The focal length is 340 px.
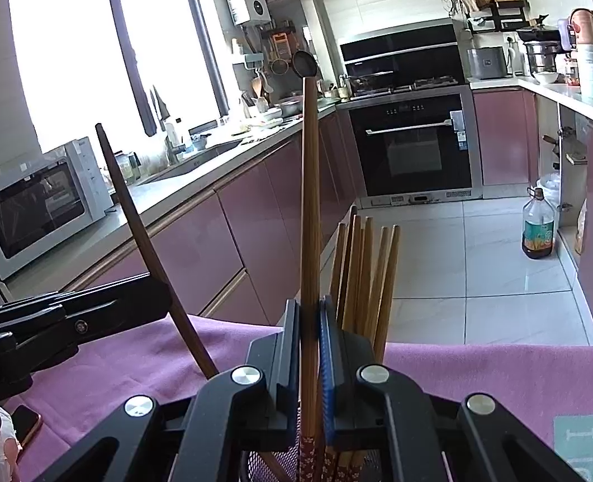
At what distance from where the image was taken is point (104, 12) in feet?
4.292

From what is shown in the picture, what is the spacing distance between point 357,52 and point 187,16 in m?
1.298

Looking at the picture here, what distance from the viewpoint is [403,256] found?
180.0cm

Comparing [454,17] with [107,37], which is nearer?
[107,37]

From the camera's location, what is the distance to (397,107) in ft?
6.590

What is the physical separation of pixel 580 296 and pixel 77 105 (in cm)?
234.6

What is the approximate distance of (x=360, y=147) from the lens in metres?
2.245

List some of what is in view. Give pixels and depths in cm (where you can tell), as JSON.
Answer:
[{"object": "white microwave", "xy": [36, 202], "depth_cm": 70.8}, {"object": "bright window", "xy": [102, 45]}, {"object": "lighter wooden handle", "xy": [309, 202]}]

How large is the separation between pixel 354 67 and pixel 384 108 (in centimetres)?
58.7

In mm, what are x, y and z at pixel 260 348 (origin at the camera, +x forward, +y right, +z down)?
(94, -10, 31)

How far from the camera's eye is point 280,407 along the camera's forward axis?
73mm

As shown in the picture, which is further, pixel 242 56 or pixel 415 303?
pixel 242 56

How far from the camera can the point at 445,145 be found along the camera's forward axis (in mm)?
2010

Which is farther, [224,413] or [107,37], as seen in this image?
[107,37]

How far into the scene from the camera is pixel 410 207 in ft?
7.508

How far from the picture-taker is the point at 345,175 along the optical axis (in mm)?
2338

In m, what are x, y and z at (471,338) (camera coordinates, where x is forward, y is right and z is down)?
(1.159, 0.670, 0.382)

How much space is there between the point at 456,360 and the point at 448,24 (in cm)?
252.0
